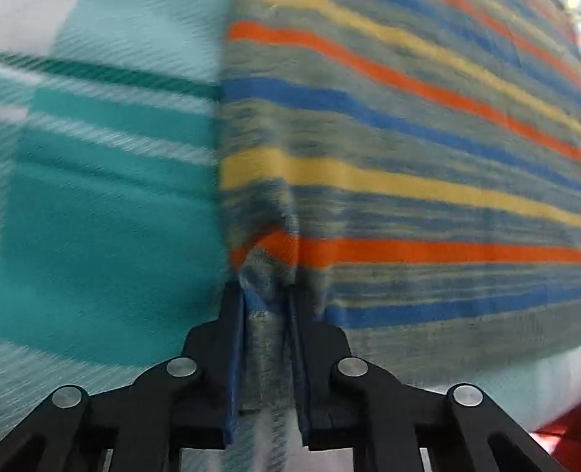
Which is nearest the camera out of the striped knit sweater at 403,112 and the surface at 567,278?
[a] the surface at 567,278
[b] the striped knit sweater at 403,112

[b] the striped knit sweater at 403,112

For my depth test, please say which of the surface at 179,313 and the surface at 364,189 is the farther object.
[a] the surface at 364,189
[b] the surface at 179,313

[a] the surface at 364,189

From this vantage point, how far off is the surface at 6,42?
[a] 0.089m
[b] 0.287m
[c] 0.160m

[a] 0.089m

